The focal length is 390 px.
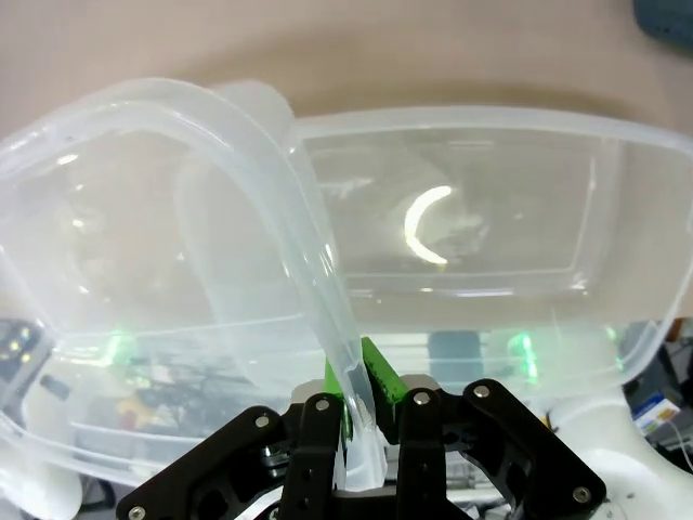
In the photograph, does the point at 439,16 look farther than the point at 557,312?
No

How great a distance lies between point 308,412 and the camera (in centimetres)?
10.4

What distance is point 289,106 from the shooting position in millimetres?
265

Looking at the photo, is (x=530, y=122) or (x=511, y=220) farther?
(x=511, y=220)

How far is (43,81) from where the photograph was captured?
256 millimetres

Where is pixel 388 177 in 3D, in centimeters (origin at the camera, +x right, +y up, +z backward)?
(3.1, 6.8, -28.9)

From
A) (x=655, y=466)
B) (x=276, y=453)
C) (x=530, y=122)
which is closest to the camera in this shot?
(x=276, y=453)

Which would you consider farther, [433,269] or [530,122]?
[433,269]

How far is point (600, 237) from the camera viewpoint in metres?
0.294

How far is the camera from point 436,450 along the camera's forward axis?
86 mm

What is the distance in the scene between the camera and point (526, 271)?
0.323 meters

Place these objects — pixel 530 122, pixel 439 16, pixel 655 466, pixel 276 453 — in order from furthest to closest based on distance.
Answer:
pixel 655 466 → pixel 530 122 → pixel 439 16 → pixel 276 453

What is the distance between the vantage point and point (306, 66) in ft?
0.809

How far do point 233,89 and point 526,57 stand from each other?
209 mm

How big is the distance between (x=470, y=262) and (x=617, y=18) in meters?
0.235

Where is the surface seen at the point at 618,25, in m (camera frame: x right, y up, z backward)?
(0.193, 0.172, -0.192)

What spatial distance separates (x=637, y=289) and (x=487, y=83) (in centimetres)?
25.7

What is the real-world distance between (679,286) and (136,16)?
1.835 ft

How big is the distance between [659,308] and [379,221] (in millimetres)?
322

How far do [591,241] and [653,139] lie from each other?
0.106 meters

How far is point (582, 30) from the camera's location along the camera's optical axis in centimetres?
20.2

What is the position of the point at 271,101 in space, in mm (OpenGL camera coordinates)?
(-55, 119, -263)

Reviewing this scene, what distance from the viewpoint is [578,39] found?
207mm
